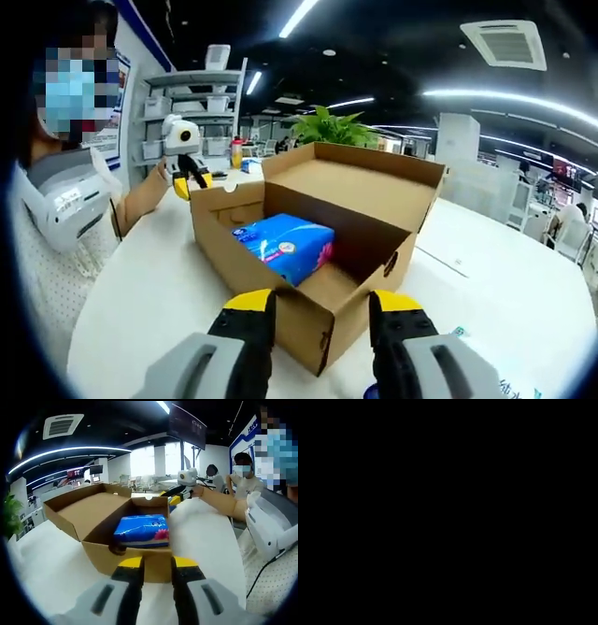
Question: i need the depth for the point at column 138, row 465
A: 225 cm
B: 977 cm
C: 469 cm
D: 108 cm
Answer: C: 469 cm

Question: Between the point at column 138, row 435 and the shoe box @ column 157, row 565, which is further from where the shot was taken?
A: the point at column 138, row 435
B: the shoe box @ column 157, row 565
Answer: A: the point at column 138, row 435

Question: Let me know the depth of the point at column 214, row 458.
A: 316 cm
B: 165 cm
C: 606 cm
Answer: A: 316 cm

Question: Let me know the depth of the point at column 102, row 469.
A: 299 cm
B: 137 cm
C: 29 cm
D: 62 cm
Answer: A: 299 cm

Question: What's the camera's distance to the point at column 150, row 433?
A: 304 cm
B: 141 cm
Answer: A: 304 cm

